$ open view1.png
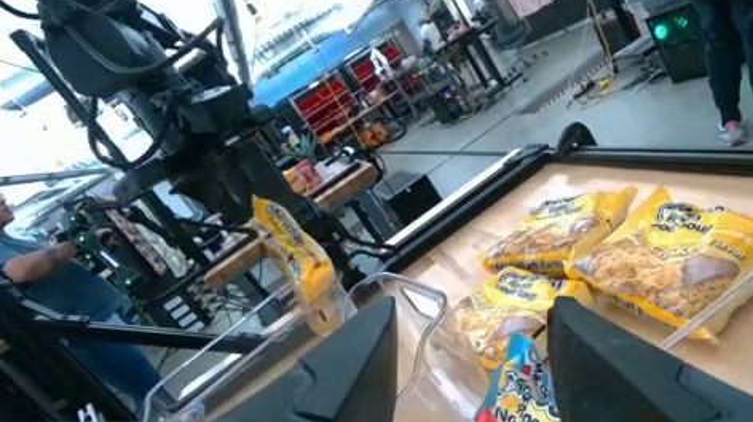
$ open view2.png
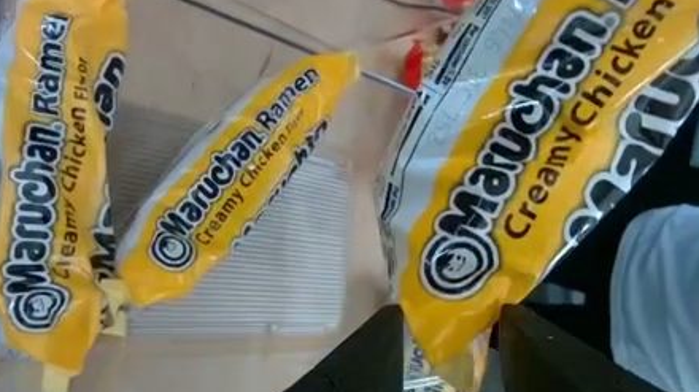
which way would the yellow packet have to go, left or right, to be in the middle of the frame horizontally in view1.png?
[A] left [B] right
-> [A]
